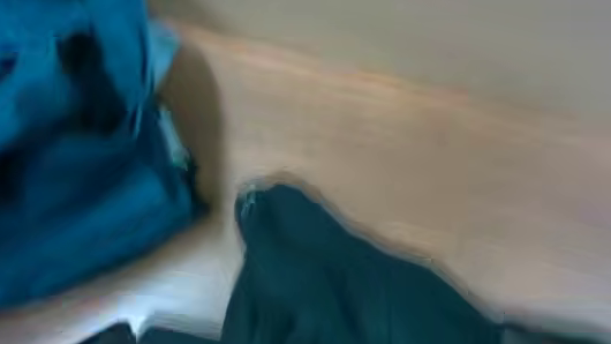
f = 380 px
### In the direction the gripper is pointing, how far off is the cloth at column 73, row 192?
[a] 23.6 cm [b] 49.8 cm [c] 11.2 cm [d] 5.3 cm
[c] 11.2 cm

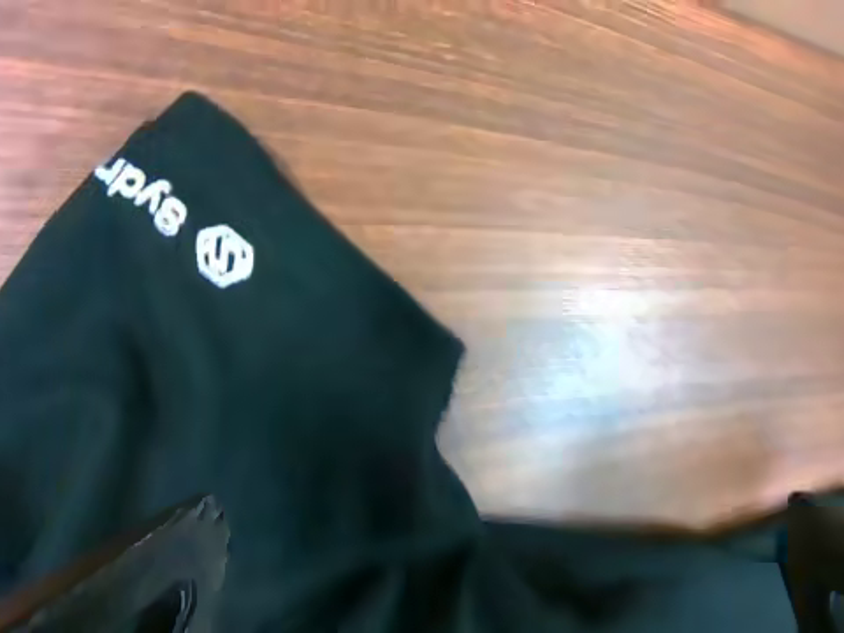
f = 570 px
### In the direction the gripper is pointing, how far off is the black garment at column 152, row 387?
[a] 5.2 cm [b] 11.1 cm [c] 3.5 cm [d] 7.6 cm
[d] 7.6 cm

